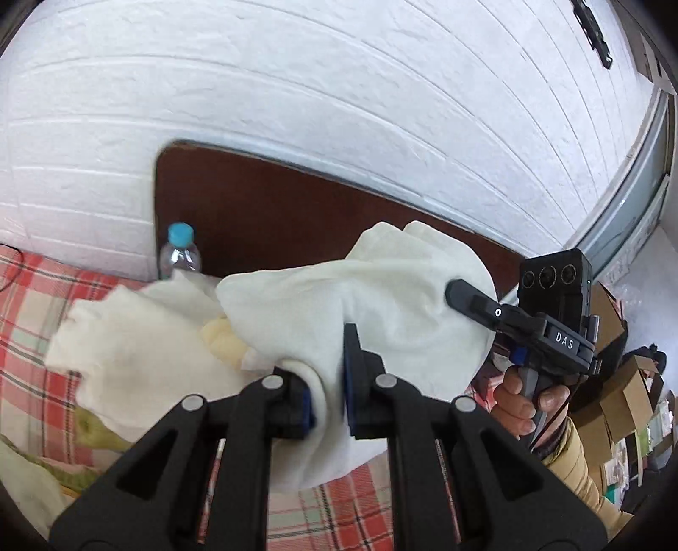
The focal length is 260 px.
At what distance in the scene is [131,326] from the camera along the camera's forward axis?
0.724 feet

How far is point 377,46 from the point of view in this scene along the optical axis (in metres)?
0.20

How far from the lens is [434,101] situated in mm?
264

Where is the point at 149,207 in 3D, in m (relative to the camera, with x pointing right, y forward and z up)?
(-0.244, 0.287, 0.082)

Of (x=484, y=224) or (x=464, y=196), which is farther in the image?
(x=484, y=224)

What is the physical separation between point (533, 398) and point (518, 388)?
19 mm

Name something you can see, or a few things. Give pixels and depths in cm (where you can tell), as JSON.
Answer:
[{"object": "white brick-pattern wall", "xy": [297, 85], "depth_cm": 22.8}, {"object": "white garment", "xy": [297, 310]}, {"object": "blue cap", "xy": [181, 233], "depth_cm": 28.1}, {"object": "dark brown headboard", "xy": [254, 212], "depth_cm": 32.2}, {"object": "plaid bedspread", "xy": [30, 297]}]

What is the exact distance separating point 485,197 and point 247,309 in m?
0.46

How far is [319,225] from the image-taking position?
36.1cm

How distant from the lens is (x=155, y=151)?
236 mm

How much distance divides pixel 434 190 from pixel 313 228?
0.662 ft

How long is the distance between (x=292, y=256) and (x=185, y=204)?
176 millimetres

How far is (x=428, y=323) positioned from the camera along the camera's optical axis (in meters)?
0.15

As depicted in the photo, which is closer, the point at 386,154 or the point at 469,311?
the point at 469,311

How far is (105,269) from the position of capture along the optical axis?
1.099 ft

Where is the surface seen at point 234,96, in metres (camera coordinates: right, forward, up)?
(-0.101, 0.221, 0.184)

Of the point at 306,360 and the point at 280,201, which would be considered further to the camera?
the point at 280,201

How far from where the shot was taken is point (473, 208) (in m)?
0.42
